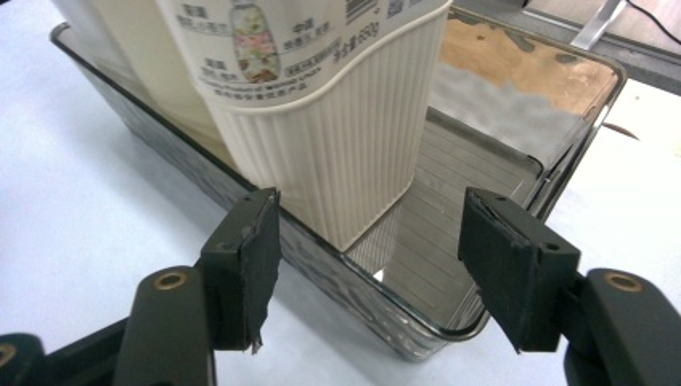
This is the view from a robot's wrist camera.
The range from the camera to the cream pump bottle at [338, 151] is 0.125m.
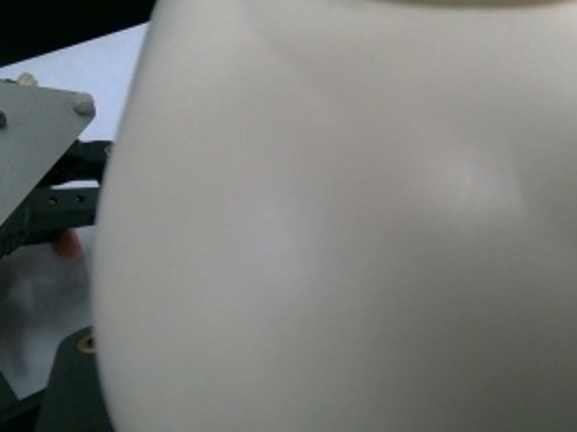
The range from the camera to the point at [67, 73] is 0.336m.
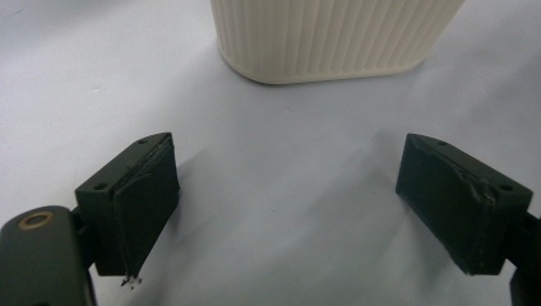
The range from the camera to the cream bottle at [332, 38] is 0.103m.
